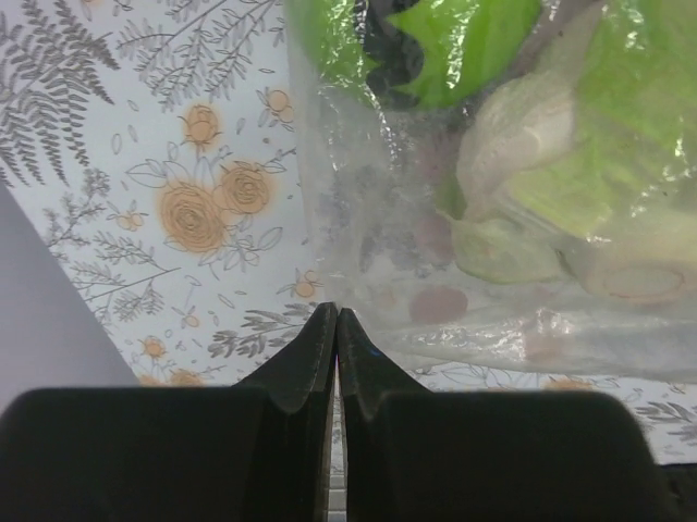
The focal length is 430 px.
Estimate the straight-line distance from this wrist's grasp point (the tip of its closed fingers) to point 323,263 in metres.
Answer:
0.096

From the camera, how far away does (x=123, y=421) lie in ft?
0.106

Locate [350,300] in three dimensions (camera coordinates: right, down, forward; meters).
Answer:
(0.006, 0.021, 0.249)

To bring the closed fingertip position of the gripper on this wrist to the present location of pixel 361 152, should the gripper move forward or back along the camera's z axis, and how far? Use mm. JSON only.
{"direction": "forward", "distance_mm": 58}

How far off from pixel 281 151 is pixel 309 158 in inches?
0.59

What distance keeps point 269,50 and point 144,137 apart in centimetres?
8.7

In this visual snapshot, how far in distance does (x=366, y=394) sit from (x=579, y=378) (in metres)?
0.218

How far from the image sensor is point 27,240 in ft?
0.949

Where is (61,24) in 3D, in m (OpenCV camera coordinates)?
(-0.139, -0.121, 0.211)

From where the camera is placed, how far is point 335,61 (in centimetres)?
18.7

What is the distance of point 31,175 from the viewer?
0.857ft

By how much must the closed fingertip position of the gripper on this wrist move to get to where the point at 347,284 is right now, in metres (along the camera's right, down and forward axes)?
(0.006, -0.007, 0.094)

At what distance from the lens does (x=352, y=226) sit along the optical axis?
22.7 cm

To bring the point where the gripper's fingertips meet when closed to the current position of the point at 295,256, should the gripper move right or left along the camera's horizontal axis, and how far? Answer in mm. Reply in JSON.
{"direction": "left", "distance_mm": 24}

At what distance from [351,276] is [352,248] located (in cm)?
1.8

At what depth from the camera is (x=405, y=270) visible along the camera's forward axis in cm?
22.9

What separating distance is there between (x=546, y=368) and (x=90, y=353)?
0.330 meters

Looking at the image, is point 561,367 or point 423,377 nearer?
point 561,367

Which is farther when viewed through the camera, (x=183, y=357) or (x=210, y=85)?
(x=183, y=357)

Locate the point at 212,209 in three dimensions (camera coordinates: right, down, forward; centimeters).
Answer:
(-7.2, -3.2, 24.3)

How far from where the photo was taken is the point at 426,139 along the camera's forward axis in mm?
190

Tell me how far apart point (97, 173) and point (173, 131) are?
6.2 cm

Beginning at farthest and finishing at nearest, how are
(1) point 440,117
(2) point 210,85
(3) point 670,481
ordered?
(3) point 670,481 > (2) point 210,85 > (1) point 440,117

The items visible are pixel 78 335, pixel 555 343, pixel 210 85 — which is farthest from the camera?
pixel 78 335

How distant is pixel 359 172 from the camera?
0.696 feet

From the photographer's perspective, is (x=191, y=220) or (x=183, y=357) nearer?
(x=191, y=220)

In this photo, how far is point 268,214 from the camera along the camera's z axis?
0.237 m
